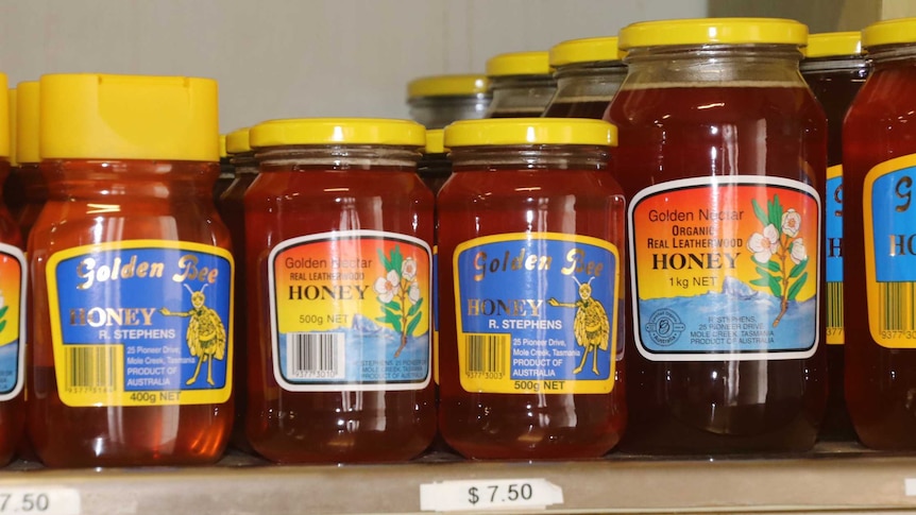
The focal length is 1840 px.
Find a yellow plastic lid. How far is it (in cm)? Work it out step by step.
Pixel: (715, 33)
Opposite edges: (620, 35), (807, 31)
Apparent size = sqrt((807 - 620)**2 + (35 - 31)**2) = 187 px
Physical size ~ 7.1 cm
Depth = focal length * physical size / apparent size = 1840 * 7.1 / 187 = 69.9 cm
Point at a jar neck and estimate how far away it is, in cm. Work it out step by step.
Pixel: (714, 64)
Opposite edges: (629, 66), (797, 64)
Apparent size = sqrt((797 - 629)**2 + (66 - 64)**2) = 168 px
Physical size ~ 6.5 cm
Depth = focal length * physical size / apparent size = 1840 * 6.5 / 168 = 71.2 cm
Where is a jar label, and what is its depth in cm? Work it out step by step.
Pixel: (726, 270)
Opposite edges: (632, 282), (817, 255)
Apparent size = sqrt((817 - 632)**2 + (282 - 255)**2) = 187 px
Physical size ~ 7.0 cm
Depth = focal length * physical size / apparent size = 1840 * 7.0 / 187 = 68.9 cm
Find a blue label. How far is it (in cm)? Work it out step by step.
Pixel: (141, 323)
Opposite edges: (54, 319), (231, 327)
Apparent size = sqrt((231 - 54)**2 + (327 - 319)**2) = 177 px
Physical size ~ 6.4 cm
Depth = focal length * physical size / apparent size = 1840 * 6.4 / 177 = 66.5 cm
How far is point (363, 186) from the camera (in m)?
0.685
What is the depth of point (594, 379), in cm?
68.4
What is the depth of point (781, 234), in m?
0.693
